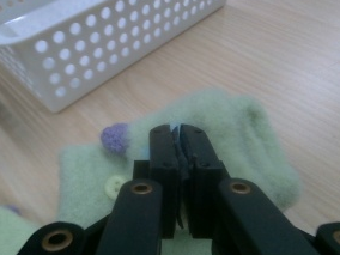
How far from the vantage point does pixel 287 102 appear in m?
0.244

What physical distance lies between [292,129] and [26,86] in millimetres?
241

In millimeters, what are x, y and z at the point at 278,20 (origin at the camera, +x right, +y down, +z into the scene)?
(132, -130, 327)

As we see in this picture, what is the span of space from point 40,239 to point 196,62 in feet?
0.817

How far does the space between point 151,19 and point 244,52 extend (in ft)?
0.354

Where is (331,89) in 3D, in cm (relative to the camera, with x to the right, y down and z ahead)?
(15.0, -3.6, 25.4)

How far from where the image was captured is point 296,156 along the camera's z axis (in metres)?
0.208

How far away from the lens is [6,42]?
161mm

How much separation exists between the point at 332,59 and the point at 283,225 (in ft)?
0.929

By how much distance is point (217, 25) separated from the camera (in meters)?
0.321

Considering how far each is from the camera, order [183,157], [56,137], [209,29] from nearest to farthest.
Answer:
[183,157], [56,137], [209,29]

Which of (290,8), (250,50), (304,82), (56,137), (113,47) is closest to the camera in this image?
(56,137)

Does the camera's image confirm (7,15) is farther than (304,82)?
Yes

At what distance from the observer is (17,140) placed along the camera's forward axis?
0.701 feet

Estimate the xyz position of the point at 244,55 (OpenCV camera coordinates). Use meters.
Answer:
(0.080, -0.077, 0.286)

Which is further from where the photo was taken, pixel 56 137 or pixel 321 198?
pixel 56 137

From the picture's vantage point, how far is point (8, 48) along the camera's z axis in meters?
0.175

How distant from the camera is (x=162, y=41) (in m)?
0.289

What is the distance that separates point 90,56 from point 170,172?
0.178 metres

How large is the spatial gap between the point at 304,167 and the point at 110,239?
0.621 feet

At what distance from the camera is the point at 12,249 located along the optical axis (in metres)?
0.144

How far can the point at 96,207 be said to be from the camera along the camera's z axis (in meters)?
0.139

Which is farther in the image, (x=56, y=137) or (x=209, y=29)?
(x=209, y=29)
